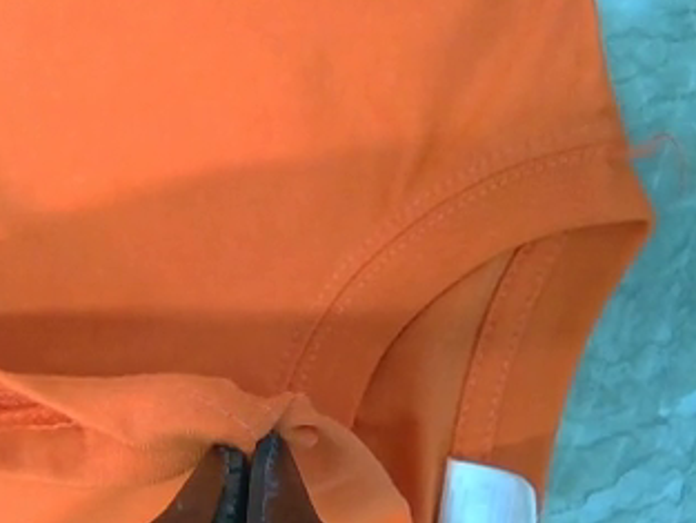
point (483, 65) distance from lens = 231 millimetres
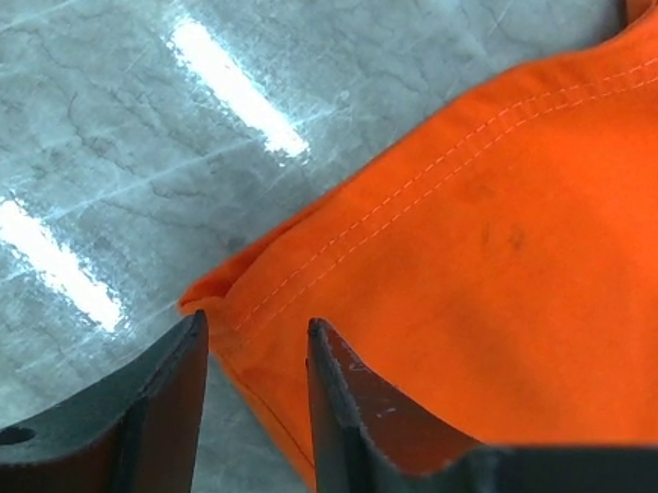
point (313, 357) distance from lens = 137 millimetres
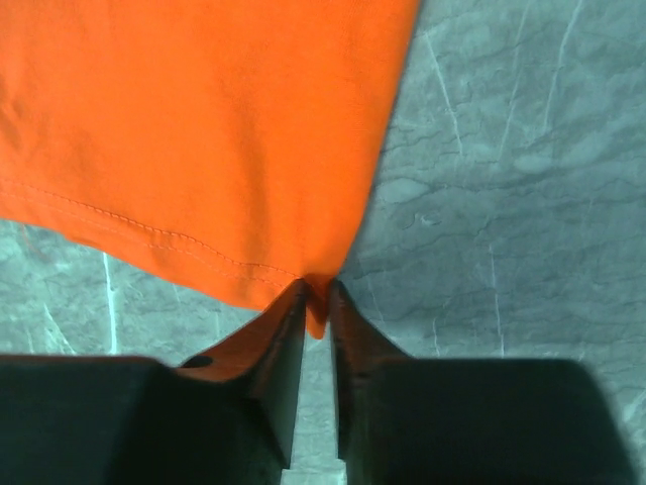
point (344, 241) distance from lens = 140 millimetres
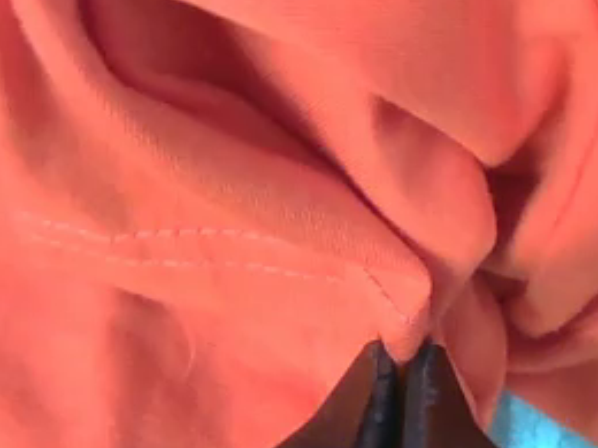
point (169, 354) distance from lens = 173 millimetres
